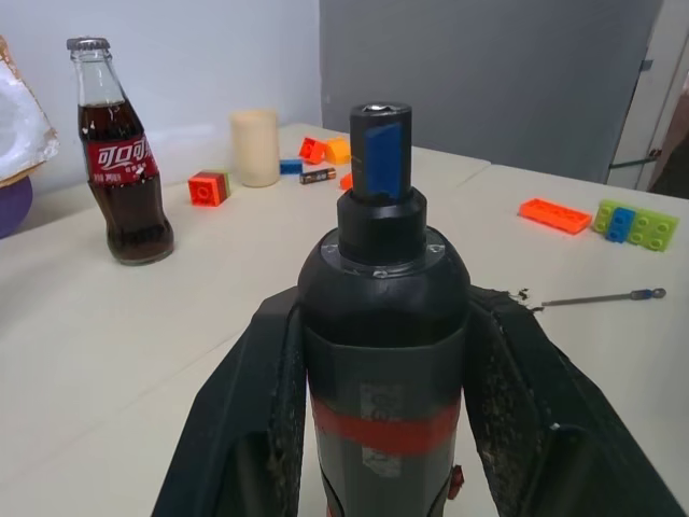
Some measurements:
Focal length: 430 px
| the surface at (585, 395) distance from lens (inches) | 2.5 |
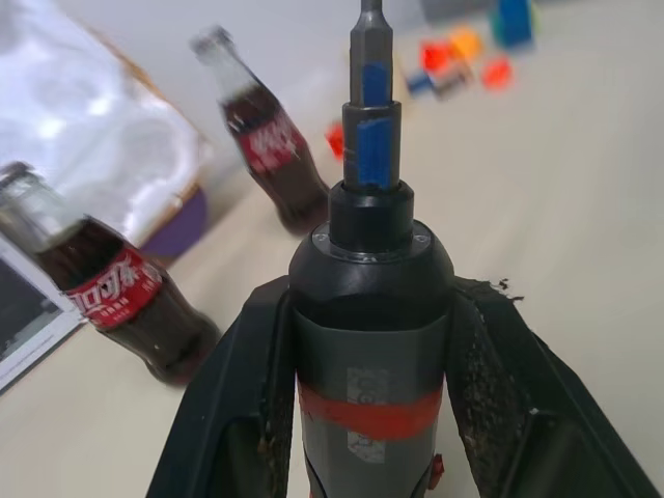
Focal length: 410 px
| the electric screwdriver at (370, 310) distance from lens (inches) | 2.9 |
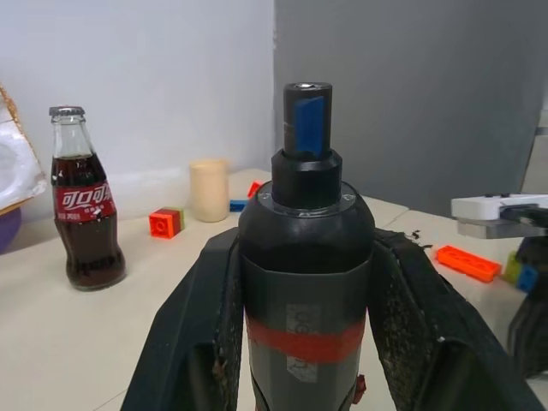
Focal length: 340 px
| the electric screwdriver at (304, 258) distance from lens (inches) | 2.8 |
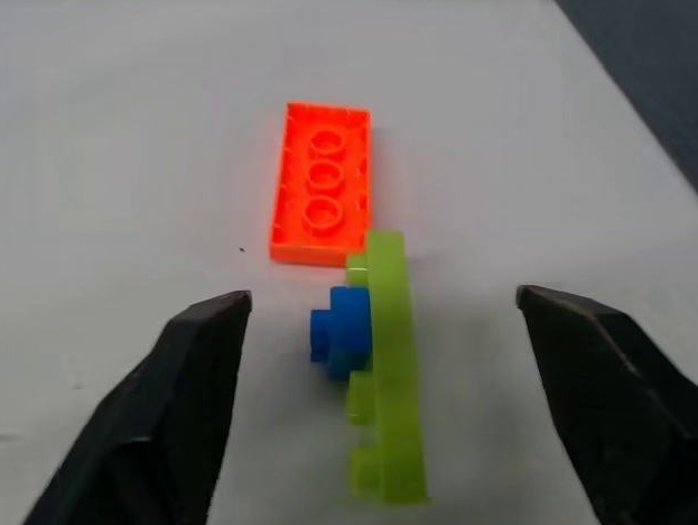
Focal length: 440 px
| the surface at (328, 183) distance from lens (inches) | 6.2 |
